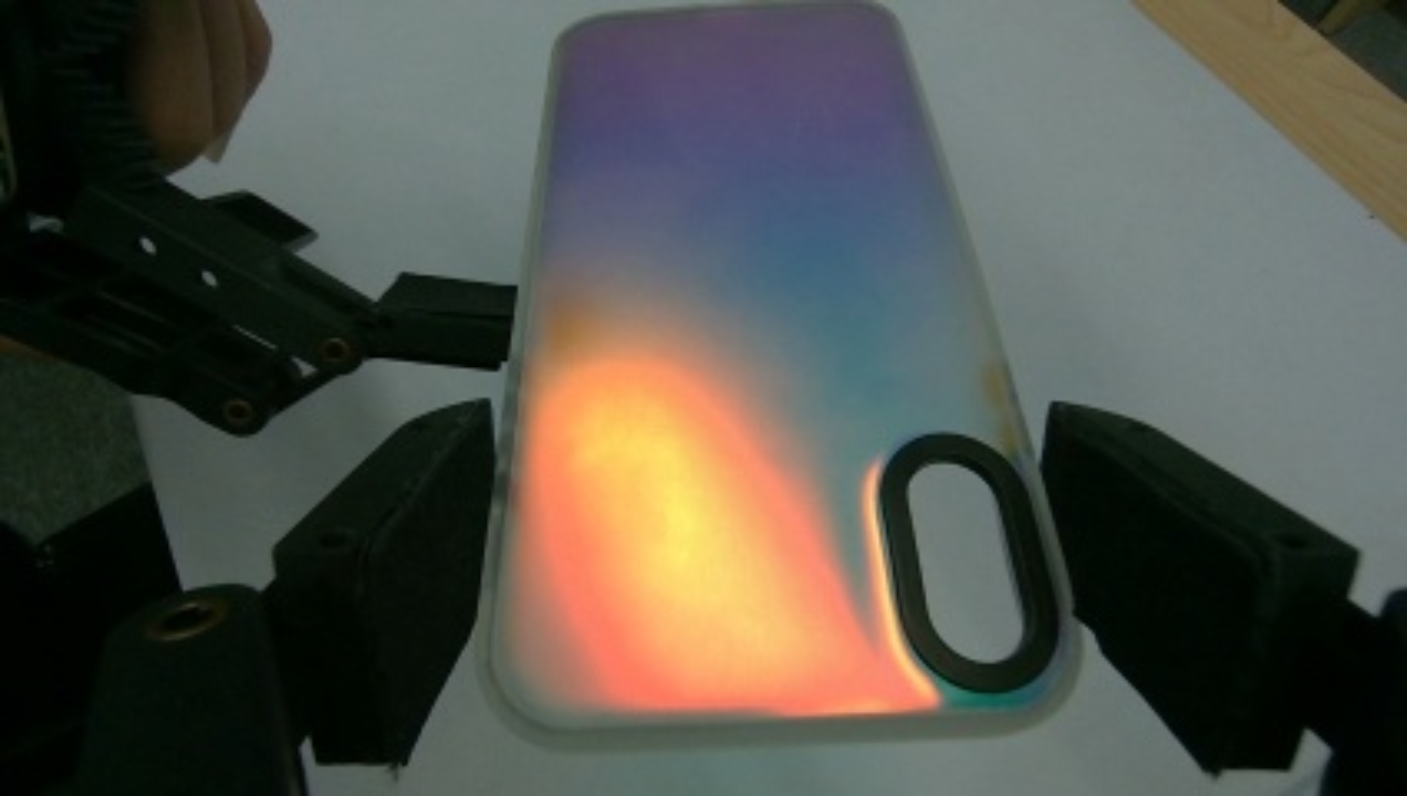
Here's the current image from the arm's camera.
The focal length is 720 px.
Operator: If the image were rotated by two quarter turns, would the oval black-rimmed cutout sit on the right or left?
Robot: left
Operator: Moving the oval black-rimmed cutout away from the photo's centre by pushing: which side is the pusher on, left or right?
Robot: left
